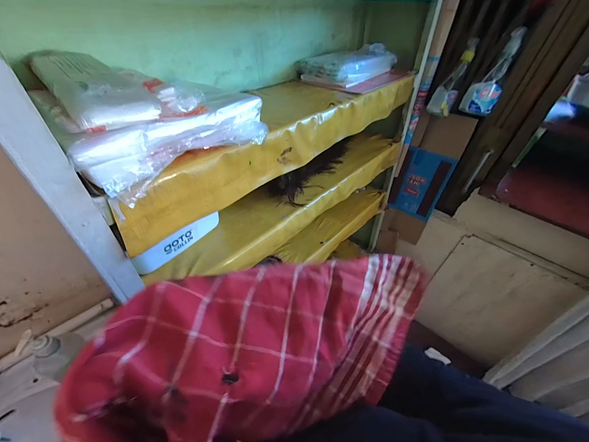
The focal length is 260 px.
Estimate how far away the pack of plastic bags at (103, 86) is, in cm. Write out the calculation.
Edges: (30, 55), (152, 121)
True size ≈ 16.3 cm
Apparent size = √((152 − 30)² + (121 − 55)²) = 139 px
Distance from the camera = focal length × true size ÷ apparent size = 260 × 16.3 ÷ 139 = 30.5 cm
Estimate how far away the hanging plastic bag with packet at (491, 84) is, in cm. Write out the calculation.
Edges: (526, 27), (470, 114)
True size ≈ 29.7 cm
Apparent size = √((526 − 470)² + (114 − 27)²) = 103 px
Distance from the camera = focal length × true size ÷ apparent size = 260 × 29.7 ÷ 103 = 75.0 cm
